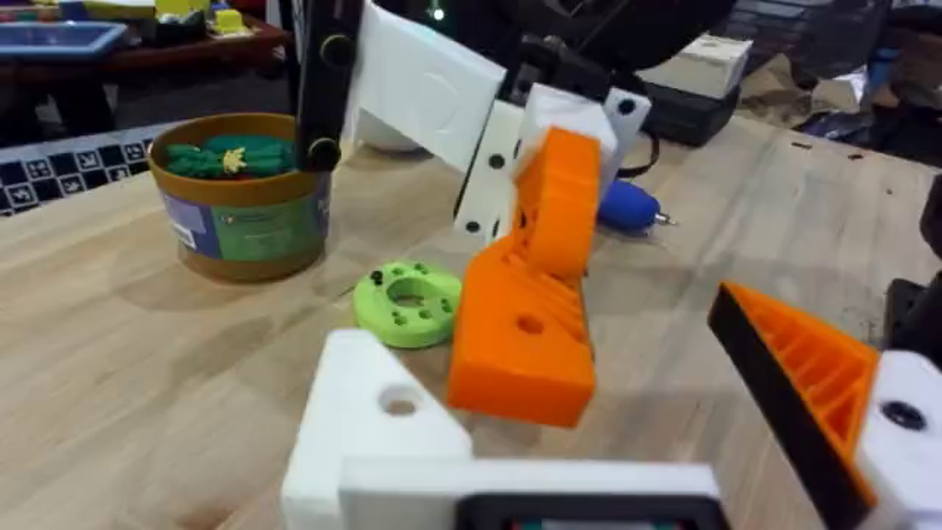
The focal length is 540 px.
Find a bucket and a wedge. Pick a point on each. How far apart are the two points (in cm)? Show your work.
Bucket: pixel (242, 199), depth ≈ 39.1 cm
Wedge: pixel (526, 301), depth ≈ 16.4 cm
Gap in the image plane ≈ 19.2 cm
Depth gap = 39.1 - 16.4 = 22.7 cm
Total distance = √(gap in the image plane² + depth gap²) = √(19.2² + 22.7²) = 29.7 cm
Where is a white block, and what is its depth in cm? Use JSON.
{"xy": [386, 427], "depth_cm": 12.6}
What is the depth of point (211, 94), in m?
3.213
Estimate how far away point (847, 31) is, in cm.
114.7
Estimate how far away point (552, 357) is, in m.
0.147
